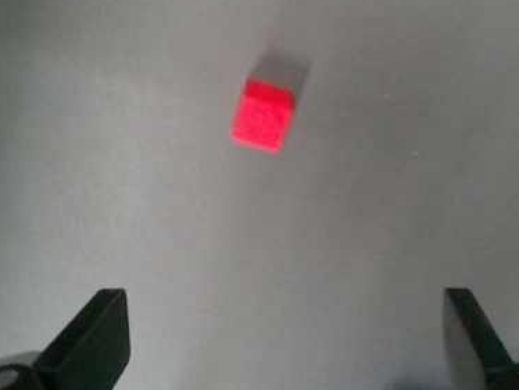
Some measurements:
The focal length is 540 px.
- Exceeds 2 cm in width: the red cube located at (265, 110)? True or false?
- true
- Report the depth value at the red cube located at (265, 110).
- 37.5 cm
